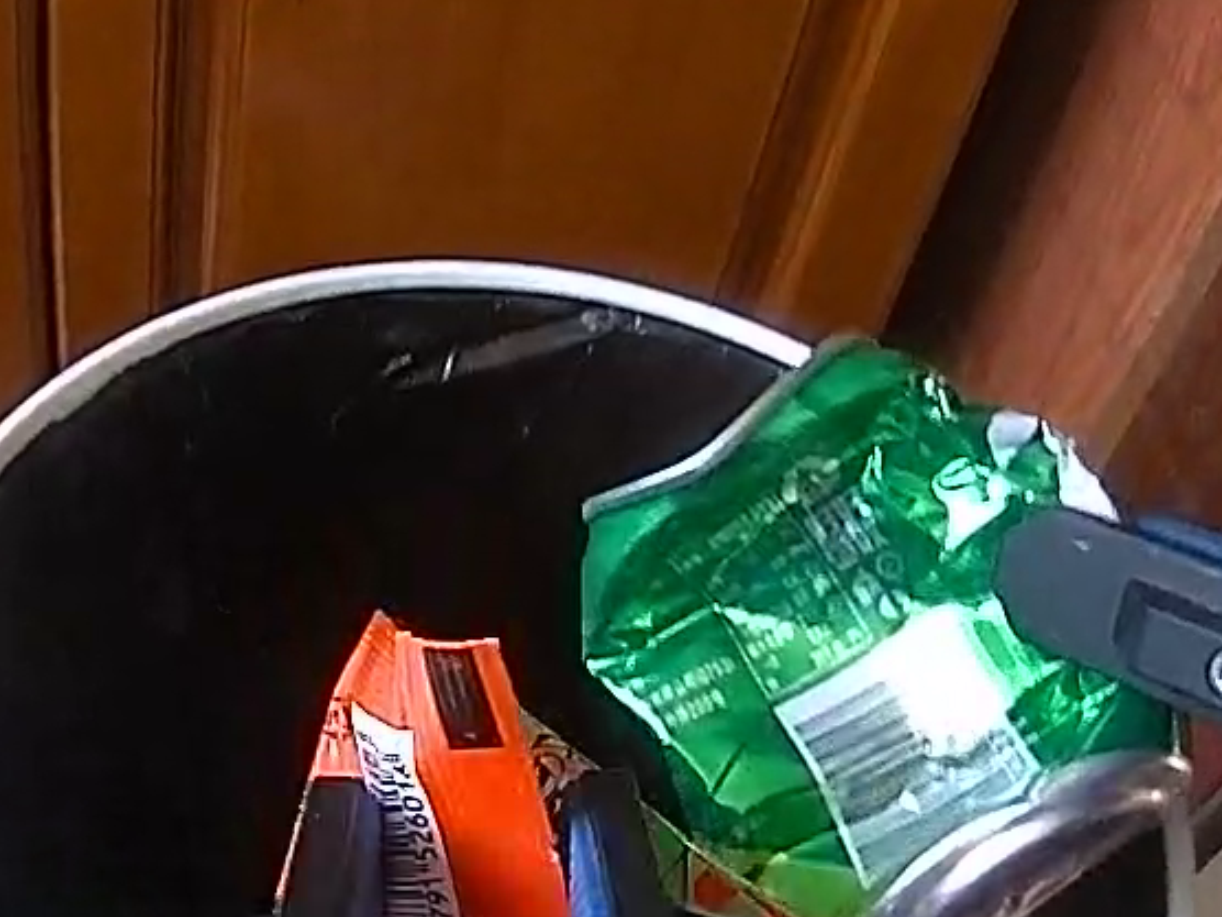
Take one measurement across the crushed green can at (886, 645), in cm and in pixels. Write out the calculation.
True size ≈ 6.0 cm
Opposite edges: (743, 416), (990, 812)
Size in the image = √((990 - 743)² + (812 - 416)²) = 467 px
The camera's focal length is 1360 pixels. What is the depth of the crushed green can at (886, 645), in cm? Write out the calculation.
Distance = focal length × true size / size in the image = 1360 × 6.0 / 467 = 17.5 cm
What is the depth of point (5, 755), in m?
0.189
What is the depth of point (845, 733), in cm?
16.3
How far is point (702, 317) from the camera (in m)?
0.251
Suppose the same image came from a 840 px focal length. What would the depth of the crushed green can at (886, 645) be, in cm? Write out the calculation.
Distance = focal length × true size / size in the image = 840 × 6.0 / 467 = 10.8 cm
